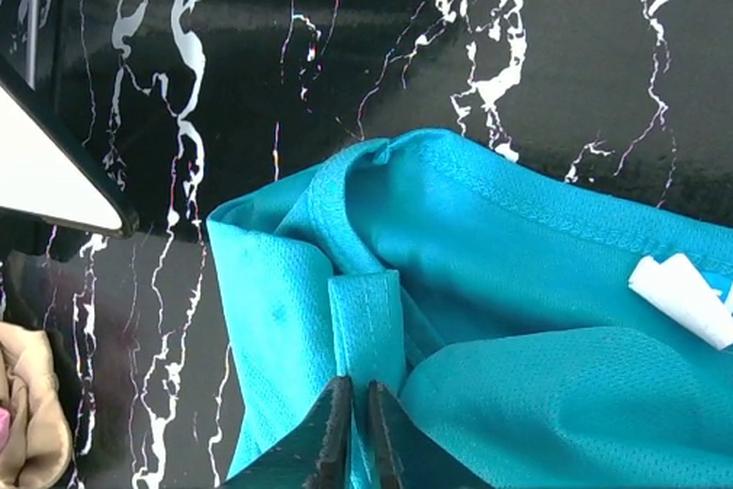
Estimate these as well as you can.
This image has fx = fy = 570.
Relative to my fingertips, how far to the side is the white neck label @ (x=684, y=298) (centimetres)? right: 8.2 centimetres
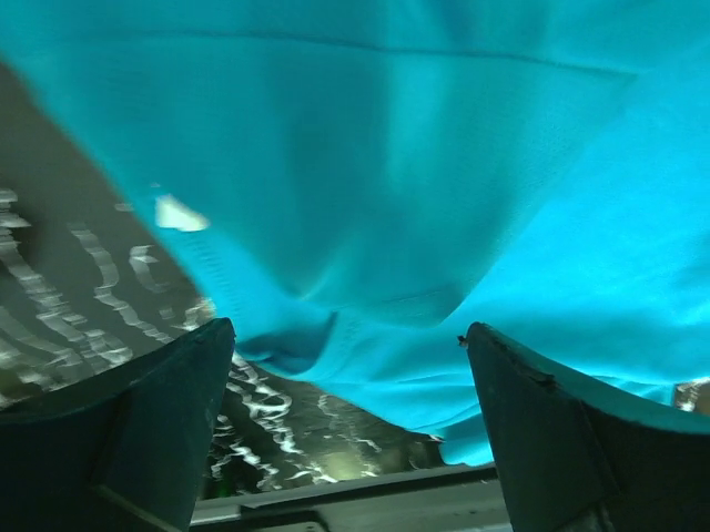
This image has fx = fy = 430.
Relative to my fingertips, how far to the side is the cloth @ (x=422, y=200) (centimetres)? right: 2.6 centimetres
